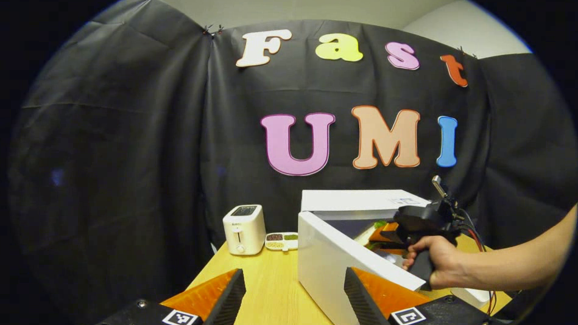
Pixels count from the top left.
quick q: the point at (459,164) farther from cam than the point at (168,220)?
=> Yes.
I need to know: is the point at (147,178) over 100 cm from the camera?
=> No.
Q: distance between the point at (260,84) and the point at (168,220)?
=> 76.2 cm.
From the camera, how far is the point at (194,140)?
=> 76.9 cm.
